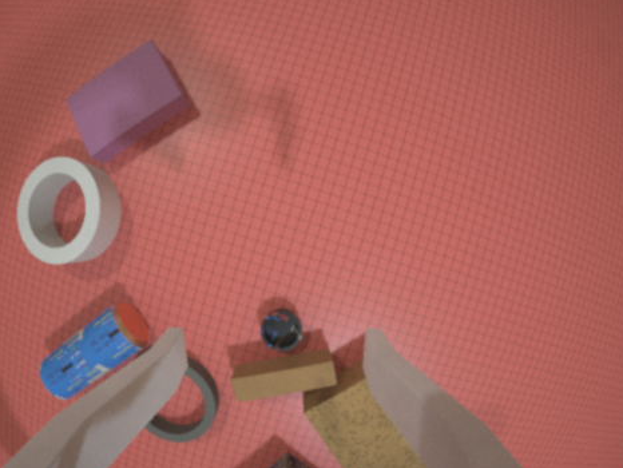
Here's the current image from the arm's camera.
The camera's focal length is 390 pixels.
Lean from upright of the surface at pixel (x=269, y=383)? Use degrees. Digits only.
90
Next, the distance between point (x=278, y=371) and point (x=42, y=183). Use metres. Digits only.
0.308
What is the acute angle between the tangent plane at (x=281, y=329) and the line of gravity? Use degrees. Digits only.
90
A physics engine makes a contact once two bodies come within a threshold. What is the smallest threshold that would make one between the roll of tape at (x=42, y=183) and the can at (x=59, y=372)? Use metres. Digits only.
0.057
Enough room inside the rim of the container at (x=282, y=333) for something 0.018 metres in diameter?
yes
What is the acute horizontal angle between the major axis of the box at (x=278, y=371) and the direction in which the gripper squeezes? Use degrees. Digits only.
11
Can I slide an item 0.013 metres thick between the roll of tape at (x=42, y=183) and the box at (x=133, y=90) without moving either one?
no
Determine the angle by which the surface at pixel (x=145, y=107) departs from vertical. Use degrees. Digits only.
89
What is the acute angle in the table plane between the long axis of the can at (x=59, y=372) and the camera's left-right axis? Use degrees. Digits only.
34
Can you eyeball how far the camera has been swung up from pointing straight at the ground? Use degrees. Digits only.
2
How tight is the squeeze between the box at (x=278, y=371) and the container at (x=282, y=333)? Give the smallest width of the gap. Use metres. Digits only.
0.012
